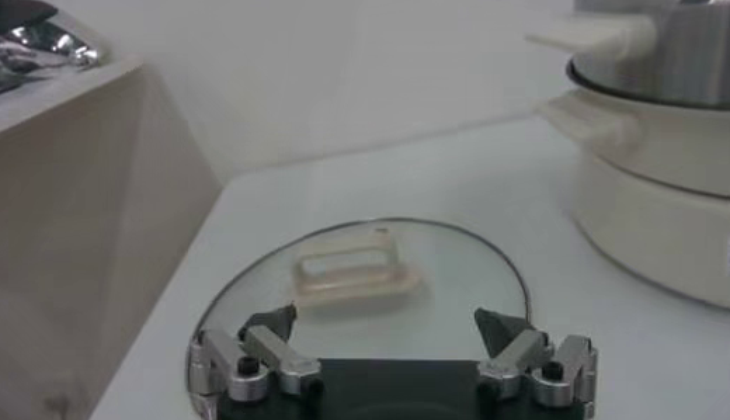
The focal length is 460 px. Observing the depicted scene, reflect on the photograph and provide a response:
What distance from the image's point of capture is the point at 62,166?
73.2cm

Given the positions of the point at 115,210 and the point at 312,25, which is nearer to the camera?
the point at 312,25

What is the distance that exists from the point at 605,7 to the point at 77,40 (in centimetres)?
61.2

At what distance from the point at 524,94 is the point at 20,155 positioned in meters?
0.785

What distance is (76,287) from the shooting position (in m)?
0.841

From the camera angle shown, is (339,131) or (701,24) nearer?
(701,24)

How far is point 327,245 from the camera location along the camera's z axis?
36.9cm

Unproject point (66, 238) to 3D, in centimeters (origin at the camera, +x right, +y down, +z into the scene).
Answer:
(-51.1, 4.8, 79.2)

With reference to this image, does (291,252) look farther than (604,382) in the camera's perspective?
Yes

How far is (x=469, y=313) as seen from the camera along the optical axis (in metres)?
0.361

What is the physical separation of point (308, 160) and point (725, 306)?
54.6 centimetres

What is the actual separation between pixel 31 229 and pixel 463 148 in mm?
728

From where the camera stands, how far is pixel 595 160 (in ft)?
1.203

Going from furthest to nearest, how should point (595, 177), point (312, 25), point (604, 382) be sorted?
point (312, 25) > point (595, 177) > point (604, 382)

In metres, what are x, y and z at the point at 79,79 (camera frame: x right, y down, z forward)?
(-0.324, -0.148, 0.521)

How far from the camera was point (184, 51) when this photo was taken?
65.4 centimetres

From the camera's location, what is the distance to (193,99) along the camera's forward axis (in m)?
0.687

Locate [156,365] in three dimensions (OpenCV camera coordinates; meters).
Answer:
(-0.170, 0.127, 0.378)

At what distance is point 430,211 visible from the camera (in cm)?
51.4

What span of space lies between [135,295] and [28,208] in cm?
22.7

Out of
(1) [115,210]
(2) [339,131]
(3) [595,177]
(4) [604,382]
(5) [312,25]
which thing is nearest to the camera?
(4) [604,382]

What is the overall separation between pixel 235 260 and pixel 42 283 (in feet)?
1.839

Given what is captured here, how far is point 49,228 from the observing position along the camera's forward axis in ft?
2.567
